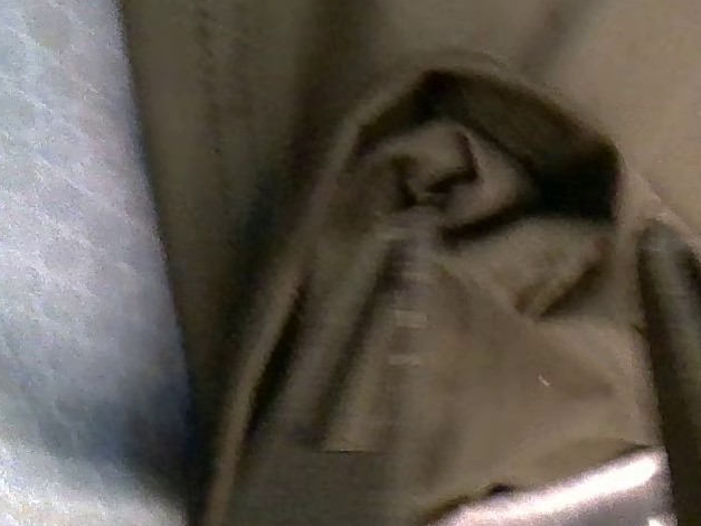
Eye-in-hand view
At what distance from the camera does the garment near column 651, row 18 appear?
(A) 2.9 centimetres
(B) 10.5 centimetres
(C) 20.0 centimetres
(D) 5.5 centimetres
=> (C)
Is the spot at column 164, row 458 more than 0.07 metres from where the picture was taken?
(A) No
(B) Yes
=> (B)
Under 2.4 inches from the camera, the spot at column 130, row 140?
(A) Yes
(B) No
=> (B)
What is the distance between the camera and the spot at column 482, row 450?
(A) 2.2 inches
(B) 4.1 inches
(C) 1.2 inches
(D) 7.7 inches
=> (D)
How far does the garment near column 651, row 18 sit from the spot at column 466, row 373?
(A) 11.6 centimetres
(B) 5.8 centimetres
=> (A)
